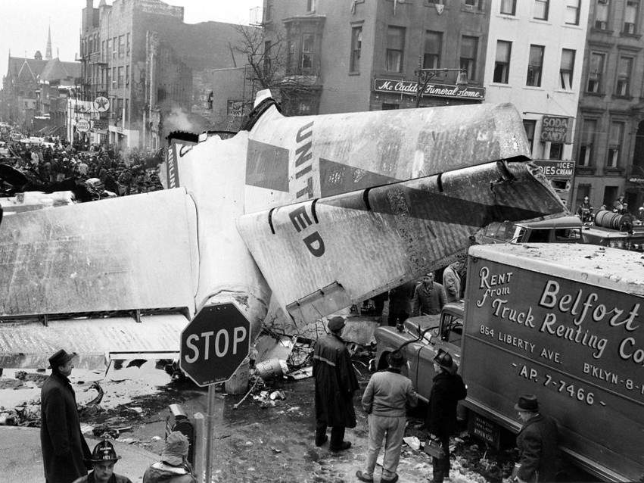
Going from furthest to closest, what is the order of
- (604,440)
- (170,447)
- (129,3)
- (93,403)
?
(129,3) > (93,403) > (604,440) > (170,447)

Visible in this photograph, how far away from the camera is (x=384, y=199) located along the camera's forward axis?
6.87 metres

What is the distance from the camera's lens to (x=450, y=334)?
28.2 ft

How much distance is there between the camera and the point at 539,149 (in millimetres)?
33355

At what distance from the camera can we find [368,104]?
98.2 feet

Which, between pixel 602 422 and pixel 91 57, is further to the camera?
pixel 91 57

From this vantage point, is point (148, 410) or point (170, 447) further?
point (148, 410)

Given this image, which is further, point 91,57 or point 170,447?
point 91,57

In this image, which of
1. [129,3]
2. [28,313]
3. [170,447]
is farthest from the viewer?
[129,3]

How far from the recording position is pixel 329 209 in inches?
288

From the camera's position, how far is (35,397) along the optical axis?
8659mm

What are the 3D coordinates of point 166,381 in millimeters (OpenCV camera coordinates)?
(-2296, 2078, 9451)

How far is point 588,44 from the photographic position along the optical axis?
3315 centimetres

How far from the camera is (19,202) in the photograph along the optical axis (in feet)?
45.1

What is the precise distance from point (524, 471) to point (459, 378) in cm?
127

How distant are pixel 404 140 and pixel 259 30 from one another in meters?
35.8

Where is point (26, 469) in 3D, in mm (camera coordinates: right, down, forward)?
(-3038, 2350, 6601)

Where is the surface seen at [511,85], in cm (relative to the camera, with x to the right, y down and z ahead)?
(961, -794, 3211)

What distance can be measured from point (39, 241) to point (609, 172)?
3365cm

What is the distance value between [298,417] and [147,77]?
164 ft

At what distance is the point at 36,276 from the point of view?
7.24m

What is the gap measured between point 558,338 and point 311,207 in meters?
3.08

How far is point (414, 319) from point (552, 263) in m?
3.50
